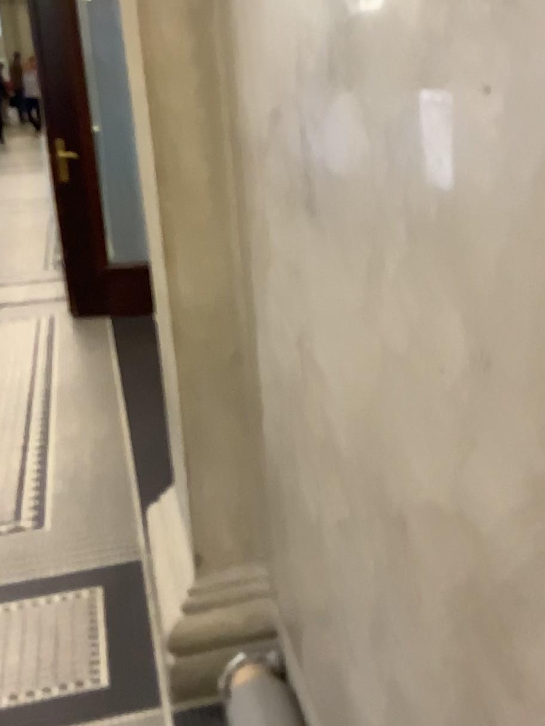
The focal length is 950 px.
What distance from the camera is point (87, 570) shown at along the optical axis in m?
3.00

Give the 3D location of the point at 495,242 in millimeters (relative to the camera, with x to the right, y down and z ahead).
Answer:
(186, -100, 780)

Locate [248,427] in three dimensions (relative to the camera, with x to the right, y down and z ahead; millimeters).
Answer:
(-55, 148, 2254)

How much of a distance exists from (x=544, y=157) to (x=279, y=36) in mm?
860

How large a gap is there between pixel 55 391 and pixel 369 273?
366cm

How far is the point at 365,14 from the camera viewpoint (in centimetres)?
102

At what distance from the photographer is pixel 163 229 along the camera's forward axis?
2.10m

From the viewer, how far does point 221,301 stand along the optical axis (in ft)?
7.12

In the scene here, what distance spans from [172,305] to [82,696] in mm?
1007

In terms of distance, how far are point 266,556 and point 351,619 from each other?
81cm

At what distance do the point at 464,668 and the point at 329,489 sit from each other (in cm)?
52

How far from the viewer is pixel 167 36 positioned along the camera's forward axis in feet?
6.55

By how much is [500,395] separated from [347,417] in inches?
20.9

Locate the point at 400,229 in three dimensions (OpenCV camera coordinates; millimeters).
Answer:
(138, -144, 1010)

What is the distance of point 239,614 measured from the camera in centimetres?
236

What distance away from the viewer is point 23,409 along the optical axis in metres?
4.42

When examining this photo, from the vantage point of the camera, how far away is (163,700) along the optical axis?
92.8 inches

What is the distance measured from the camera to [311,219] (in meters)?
1.39
